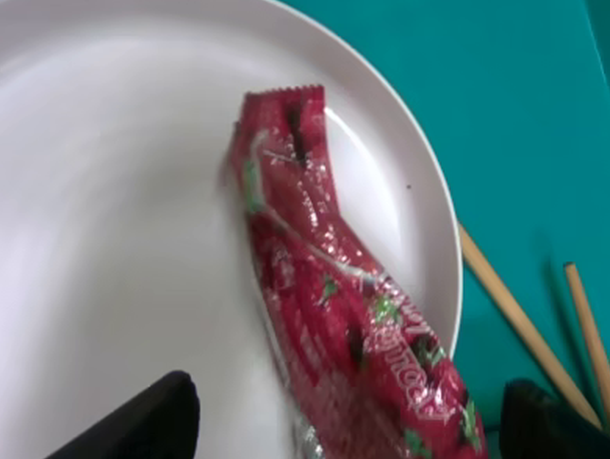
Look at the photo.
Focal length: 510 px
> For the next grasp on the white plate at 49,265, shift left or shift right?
left
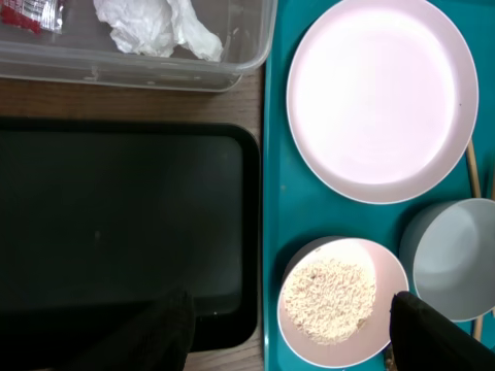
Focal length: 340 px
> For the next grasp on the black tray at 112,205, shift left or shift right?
left
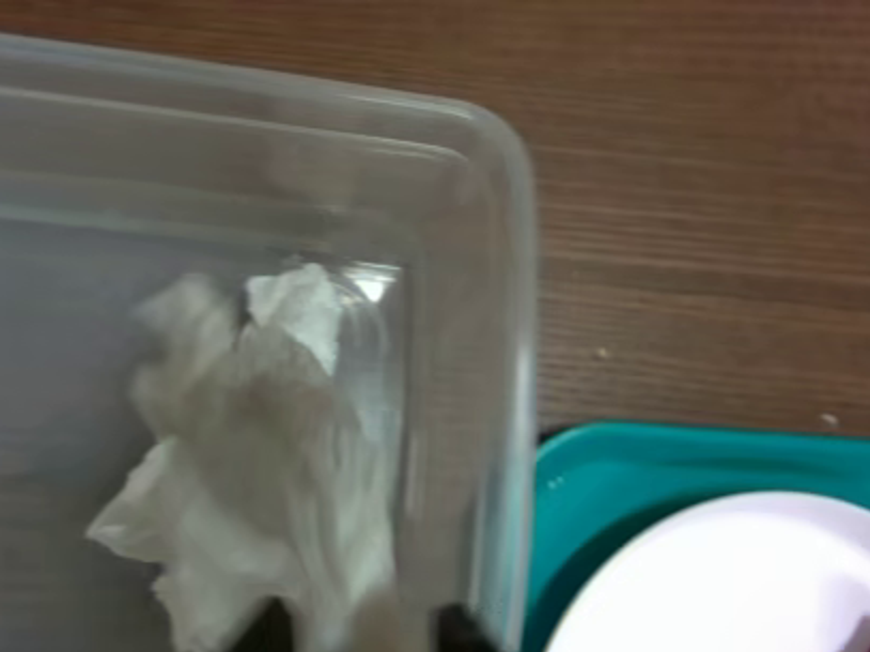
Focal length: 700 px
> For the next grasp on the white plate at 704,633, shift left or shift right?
right
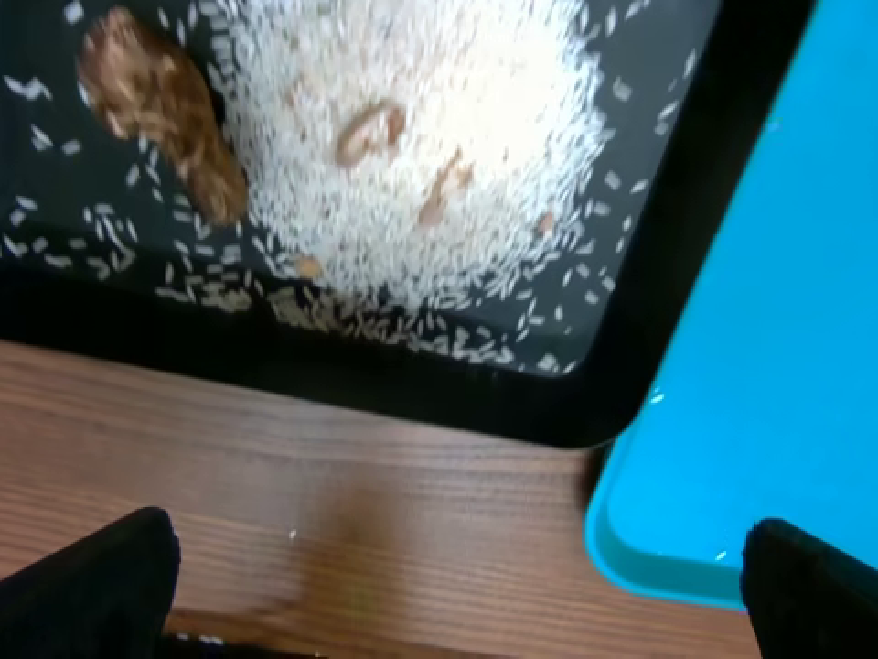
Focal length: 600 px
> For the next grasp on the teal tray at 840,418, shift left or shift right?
right
